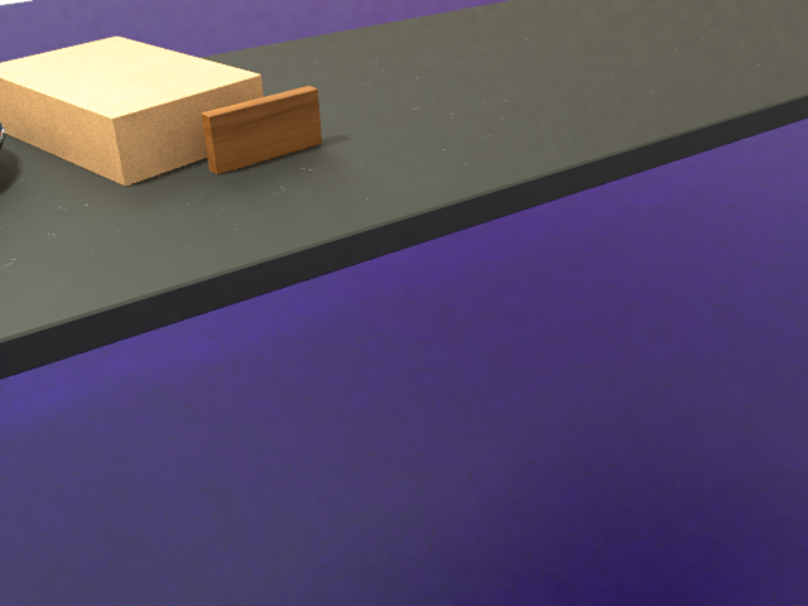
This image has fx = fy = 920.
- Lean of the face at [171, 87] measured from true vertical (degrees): 90
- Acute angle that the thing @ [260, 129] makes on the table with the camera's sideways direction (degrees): 40
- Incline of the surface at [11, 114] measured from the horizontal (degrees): 90
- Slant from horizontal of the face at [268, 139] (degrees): 90
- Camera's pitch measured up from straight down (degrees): 60
